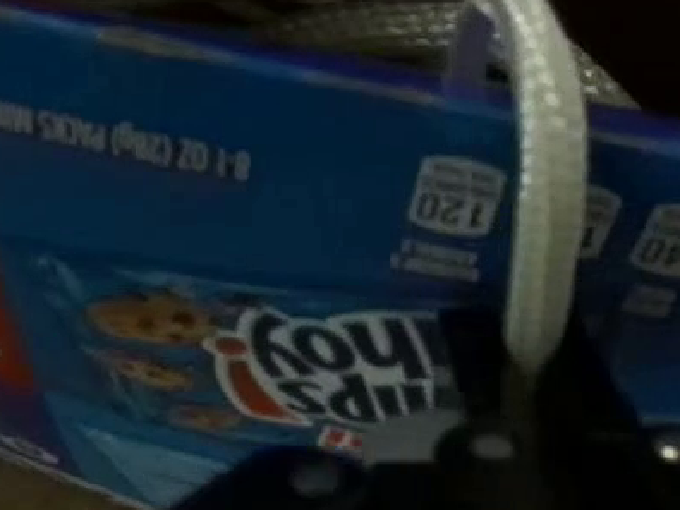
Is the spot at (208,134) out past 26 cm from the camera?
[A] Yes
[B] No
[B]
